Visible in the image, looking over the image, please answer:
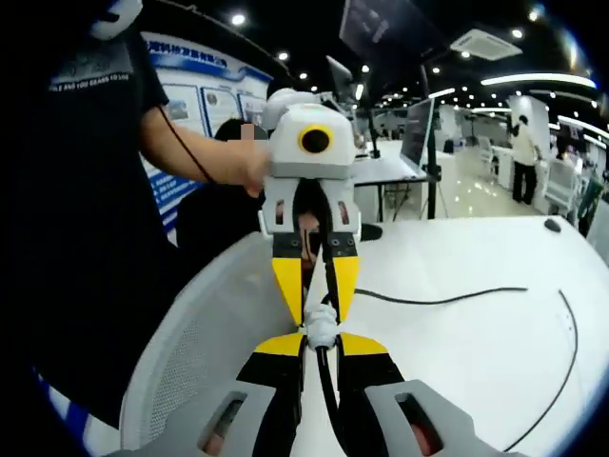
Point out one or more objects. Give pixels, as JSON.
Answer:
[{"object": "cable gland", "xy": [323, 328]}, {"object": "thin black cable", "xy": [324, 382]}]

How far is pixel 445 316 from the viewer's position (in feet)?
0.935

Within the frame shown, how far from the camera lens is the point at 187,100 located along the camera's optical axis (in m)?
1.140

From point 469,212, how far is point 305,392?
2.854 m

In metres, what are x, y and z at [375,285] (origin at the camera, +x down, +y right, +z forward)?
(0.100, 0.128, 0.397)

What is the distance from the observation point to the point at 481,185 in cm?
277.8

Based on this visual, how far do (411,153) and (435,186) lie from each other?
162mm

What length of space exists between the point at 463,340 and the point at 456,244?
0.982 ft

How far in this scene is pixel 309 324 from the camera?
0.116 metres

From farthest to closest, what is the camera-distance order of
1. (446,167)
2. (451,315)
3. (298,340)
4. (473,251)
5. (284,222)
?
(446,167) > (473,251) > (451,315) > (284,222) > (298,340)

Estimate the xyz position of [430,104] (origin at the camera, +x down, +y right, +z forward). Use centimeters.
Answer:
(-37.4, 33.0, 40.5)

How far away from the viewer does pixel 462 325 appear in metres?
0.256

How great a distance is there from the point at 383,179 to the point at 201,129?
1.618 metres

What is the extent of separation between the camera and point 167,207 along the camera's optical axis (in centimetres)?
119.6

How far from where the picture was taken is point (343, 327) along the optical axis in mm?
321

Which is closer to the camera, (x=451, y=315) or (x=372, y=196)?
(x=451, y=315)

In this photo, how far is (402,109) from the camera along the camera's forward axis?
4226 millimetres

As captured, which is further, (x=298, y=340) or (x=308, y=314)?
(x=308, y=314)
